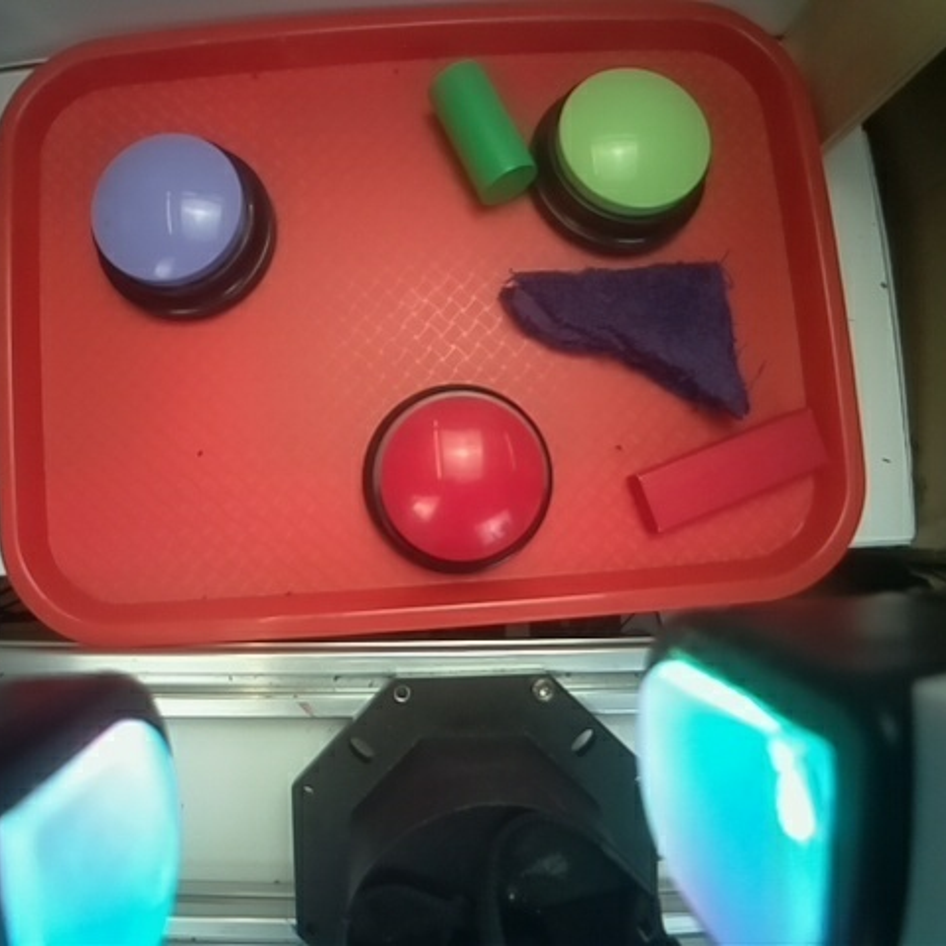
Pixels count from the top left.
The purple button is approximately 7 centimeters in width.
